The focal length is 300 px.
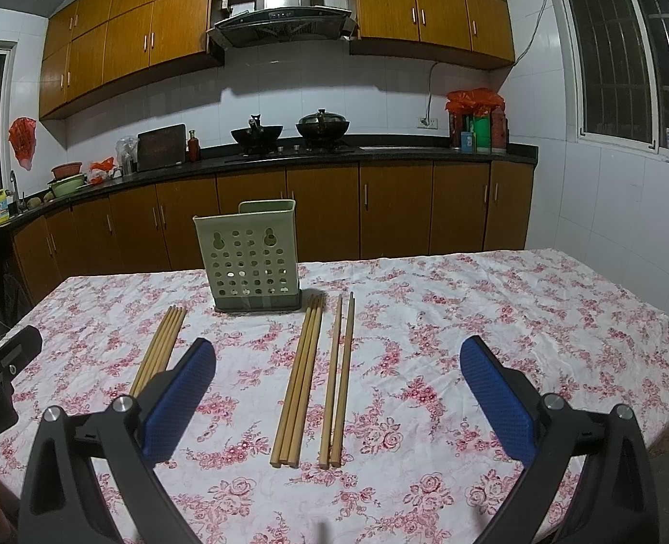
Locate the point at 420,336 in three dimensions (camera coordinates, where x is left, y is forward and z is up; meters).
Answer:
(-0.105, 0.347, -0.079)

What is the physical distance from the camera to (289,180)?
147.0 cm

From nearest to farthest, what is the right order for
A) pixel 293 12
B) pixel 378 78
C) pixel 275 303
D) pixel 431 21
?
pixel 275 303
pixel 293 12
pixel 431 21
pixel 378 78

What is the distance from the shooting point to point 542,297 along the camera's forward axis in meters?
0.40

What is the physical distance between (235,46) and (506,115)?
2.01m

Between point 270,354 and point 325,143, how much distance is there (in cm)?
155.3

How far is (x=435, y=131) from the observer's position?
192.2cm

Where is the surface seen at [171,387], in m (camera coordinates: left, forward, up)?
(0.053, 0.080, -0.038)

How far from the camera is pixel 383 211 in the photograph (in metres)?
1.58

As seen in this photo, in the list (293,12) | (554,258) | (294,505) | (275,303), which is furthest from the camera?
(293,12)

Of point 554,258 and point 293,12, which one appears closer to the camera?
point 554,258

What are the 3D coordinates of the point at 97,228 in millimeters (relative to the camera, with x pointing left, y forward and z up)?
(1541, 1445, 262)

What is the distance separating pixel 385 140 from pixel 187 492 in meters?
2.13

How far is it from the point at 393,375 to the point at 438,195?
1473 mm

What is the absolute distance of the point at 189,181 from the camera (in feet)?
4.63

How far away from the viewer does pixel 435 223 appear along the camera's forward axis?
1.63 m

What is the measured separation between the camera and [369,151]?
1.55 m

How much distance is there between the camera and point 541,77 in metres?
1.20

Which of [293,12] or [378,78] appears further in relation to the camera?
[378,78]

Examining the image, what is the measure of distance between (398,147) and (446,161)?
54.7 cm

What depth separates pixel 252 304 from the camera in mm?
410

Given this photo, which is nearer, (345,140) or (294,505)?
(294,505)

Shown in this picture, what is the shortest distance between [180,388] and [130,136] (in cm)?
246.4
